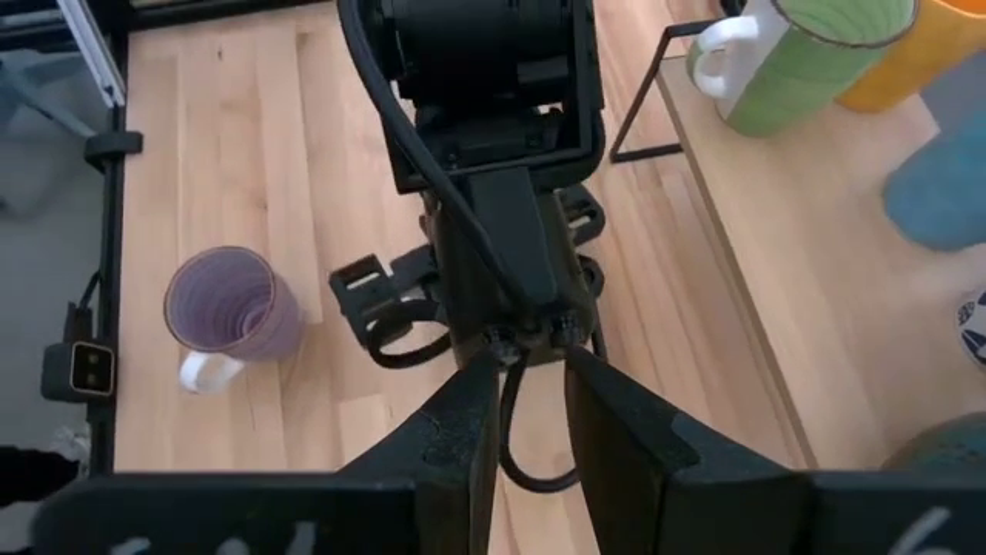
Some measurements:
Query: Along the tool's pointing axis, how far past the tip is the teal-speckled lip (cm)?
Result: 21.9
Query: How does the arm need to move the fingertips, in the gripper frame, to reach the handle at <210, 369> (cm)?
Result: left by 23.0; down by 14.8; forward by 24.6
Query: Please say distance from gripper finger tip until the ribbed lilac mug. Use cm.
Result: 41.7
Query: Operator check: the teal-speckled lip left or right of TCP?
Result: right
